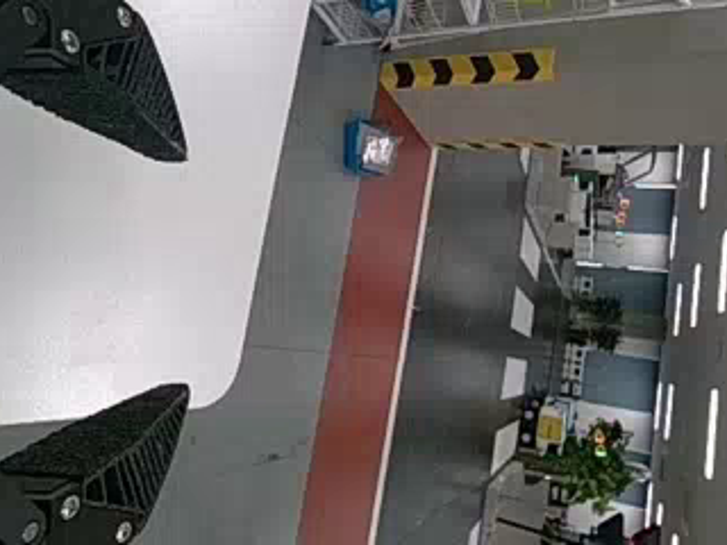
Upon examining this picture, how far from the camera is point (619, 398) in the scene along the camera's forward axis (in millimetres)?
12171

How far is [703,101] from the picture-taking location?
2.043 m

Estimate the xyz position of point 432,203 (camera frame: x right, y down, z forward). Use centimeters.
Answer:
(45.8, -45.7, 323.9)

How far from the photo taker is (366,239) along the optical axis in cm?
241.5

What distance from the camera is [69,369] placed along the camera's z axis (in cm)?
29.7

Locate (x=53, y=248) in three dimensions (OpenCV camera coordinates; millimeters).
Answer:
(-175, -14, 282)

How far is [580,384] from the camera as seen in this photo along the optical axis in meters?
12.644

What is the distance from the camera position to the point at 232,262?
0.414 meters

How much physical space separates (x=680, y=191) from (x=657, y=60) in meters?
11.077

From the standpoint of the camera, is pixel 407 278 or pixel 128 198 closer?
pixel 128 198

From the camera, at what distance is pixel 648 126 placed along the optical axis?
230.8 centimetres

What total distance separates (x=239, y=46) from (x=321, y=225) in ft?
5.355

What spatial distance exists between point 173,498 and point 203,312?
1322 millimetres

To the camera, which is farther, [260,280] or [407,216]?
[407,216]

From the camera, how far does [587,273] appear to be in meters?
12.985

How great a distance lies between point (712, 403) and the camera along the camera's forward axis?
22.427ft

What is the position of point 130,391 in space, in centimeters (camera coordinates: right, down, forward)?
(-15.7, 8.1, 33.7)

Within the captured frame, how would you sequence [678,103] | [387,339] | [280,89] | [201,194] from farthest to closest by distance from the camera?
[387,339] → [678,103] → [280,89] → [201,194]

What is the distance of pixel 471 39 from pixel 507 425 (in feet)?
18.886

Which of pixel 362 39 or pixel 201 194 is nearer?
pixel 201 194

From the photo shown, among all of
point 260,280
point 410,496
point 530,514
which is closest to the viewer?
point 260,280

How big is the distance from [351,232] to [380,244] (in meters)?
0.336

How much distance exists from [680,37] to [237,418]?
6.990 feet
